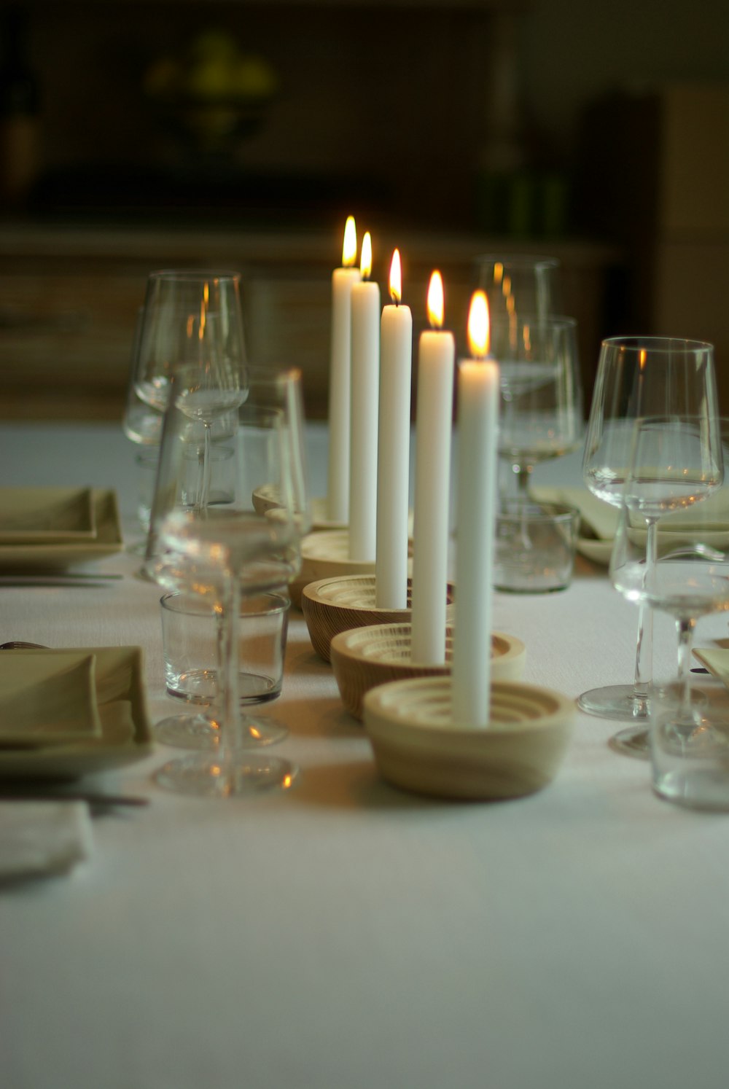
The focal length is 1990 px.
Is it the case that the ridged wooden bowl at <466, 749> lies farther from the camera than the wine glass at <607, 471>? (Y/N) N
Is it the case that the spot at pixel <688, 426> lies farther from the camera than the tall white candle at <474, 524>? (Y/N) Y
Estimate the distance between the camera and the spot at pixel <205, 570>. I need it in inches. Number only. 44
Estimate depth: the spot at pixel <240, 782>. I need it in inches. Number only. 44
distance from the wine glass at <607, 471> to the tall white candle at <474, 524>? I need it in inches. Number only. 10
